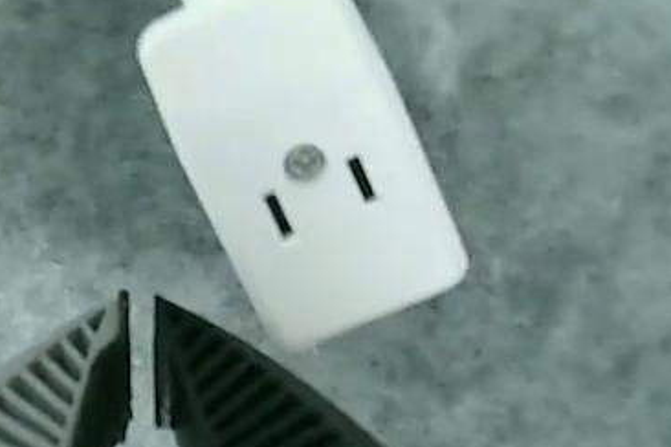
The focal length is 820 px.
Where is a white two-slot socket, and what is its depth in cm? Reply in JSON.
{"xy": [292, 136], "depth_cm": 10.8}
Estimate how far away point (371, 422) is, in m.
0.139
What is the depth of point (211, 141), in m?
0.109
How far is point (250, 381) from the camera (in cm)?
10.6
